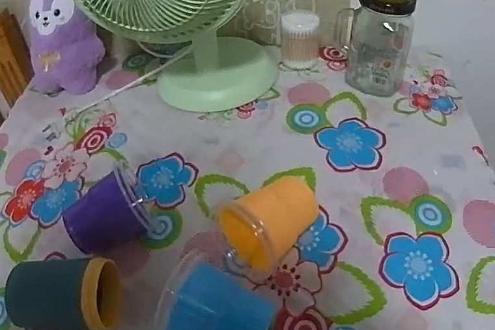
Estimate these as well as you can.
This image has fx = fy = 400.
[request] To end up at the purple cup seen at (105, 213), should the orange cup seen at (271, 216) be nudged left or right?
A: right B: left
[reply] B
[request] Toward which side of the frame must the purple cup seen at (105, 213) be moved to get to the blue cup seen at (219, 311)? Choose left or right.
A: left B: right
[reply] B
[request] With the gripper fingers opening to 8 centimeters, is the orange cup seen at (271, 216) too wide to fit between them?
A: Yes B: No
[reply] B
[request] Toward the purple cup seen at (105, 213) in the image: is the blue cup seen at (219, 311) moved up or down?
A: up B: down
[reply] A
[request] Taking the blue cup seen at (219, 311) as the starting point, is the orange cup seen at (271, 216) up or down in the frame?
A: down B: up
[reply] B
